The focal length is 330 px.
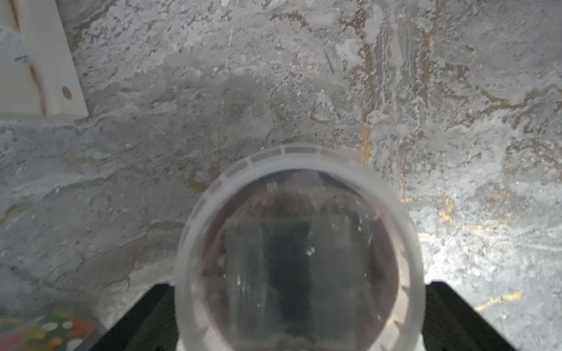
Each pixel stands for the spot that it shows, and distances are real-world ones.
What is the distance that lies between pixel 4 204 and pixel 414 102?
193 mm

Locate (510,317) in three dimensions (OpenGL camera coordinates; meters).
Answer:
(0.105, -0.060, -0.155)

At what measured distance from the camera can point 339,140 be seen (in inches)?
5.86

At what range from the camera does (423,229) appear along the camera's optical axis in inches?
5.99

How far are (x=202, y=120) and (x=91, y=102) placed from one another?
0.169ft

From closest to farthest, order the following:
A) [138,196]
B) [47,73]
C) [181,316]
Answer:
[181,316] → [47,73] → [138,196]

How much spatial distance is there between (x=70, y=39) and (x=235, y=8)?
77 millimetres

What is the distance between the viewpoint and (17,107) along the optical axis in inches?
4.78

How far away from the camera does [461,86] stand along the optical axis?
0.466 ft

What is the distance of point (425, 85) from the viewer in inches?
5.63

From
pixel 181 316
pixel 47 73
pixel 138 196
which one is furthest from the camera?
pixel 138 196

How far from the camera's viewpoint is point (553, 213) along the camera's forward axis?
5.82 inches

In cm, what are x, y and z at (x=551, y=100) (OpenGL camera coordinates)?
(12.5, 3.2, -14.1)

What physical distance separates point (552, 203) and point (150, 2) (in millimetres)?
205

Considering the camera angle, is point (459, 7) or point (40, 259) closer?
point (459, 7)

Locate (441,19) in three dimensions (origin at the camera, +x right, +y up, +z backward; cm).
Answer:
(7.4, 6.8, -13.8)

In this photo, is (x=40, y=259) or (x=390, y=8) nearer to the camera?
(x=390, y=8)

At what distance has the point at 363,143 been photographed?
148 millimetres

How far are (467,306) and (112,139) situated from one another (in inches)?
5.85

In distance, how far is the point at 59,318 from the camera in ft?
0.515

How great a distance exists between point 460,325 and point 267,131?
0.327 feet

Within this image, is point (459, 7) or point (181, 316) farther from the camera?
point (459, 7)

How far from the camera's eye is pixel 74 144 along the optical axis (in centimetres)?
15.6
